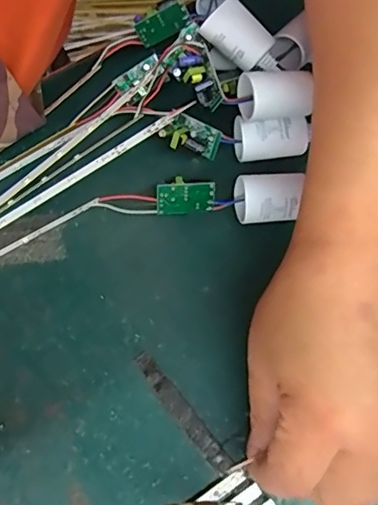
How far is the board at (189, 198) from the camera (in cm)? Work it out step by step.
Endpoints: (156, 196), (215, 196)
Actual span ≈ 3.7 cm
Span in pixels = 215 − 156 = 59 px
Focal length ≈ 510 px
Depth = focal length × actual span ÷ span in pixels = 510 × 3.7 ÷ 59 = 32.0 cm
